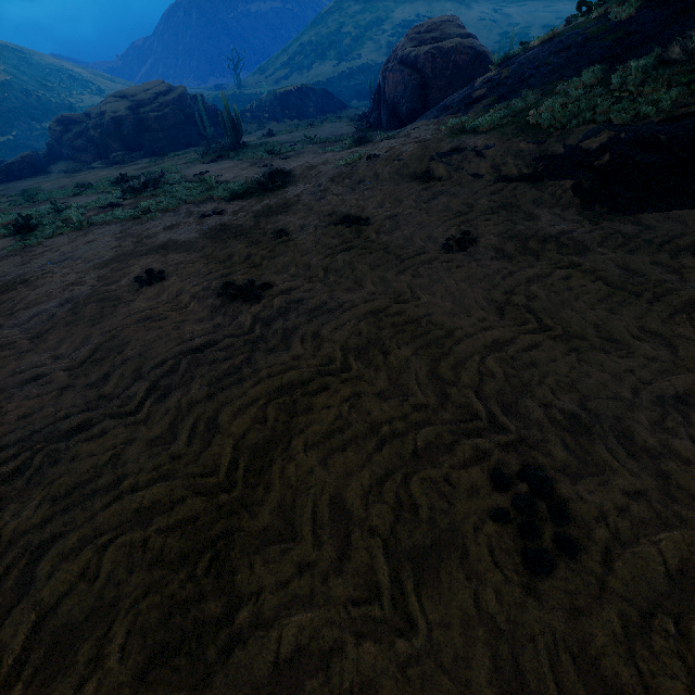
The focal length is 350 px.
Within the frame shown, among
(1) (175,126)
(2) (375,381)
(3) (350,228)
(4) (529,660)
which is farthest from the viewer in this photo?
(1) (175,126)

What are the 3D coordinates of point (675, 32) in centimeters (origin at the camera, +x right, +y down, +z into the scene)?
(661, -635, 700)

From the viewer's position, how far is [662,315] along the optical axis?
3.28 meters

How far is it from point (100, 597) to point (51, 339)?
156 inches

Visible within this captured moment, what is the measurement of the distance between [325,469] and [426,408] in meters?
0.93

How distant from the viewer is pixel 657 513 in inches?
77.6

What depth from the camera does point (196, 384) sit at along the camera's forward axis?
3.41 m

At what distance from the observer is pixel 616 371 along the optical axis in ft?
9.25

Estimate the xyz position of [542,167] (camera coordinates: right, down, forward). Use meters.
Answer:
(3.50, -3.23, 6.24)

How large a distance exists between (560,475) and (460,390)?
90 centimetres

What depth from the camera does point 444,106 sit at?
503 inches

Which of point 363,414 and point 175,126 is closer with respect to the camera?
point 363,414

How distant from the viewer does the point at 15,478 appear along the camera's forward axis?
2.80 m

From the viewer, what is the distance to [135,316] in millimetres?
4816

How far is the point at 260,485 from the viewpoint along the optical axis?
8.00 feet

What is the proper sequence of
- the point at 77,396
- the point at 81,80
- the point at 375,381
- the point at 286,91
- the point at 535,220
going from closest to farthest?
1. the point at 375,381
2. the point at 77,396
3. the point at 535,220
4. the point at 286,91
5. the point at 81,80

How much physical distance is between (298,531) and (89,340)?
4.01 m

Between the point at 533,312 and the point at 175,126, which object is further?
the point at 175,126

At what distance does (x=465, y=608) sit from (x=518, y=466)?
36.9 inches

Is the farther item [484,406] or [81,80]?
[81,80]

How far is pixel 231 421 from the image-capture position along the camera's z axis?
9.73 ft

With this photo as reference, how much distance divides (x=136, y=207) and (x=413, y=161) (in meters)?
9.11

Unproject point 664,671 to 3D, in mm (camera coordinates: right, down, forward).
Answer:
(1331, 1363, 1461)
